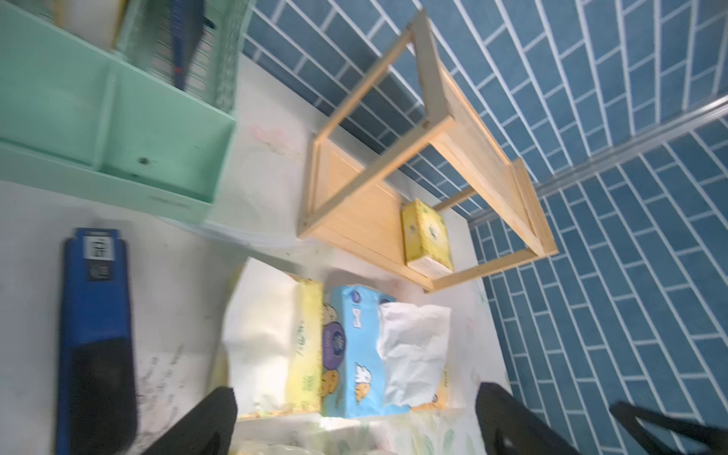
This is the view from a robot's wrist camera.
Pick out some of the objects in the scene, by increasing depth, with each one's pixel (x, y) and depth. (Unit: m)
- dark blue object: [96, 409]; 0.150 m
- green plastic crate: [78, 118]; 0.206 m
- dark blue object: [187, 19]; 0.238 m
- yellow box: [303, 380]; 0.240 m
- blue plastic package: [352, 386]; 0.271 m
- wooden rack: [314, 201]; 0.365 m
- yellow box: [427, 248]; 0.441 m

